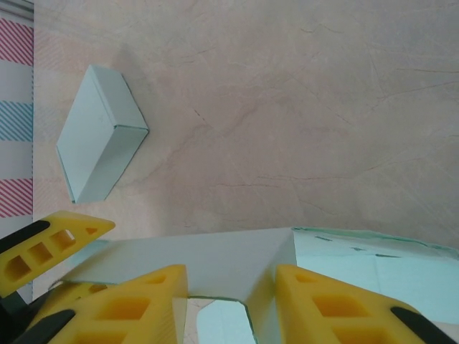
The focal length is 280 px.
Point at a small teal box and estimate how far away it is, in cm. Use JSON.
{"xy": [104, 132], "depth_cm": 31.4}
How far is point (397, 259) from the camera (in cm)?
16.9
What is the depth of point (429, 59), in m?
0.156
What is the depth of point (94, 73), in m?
0.327
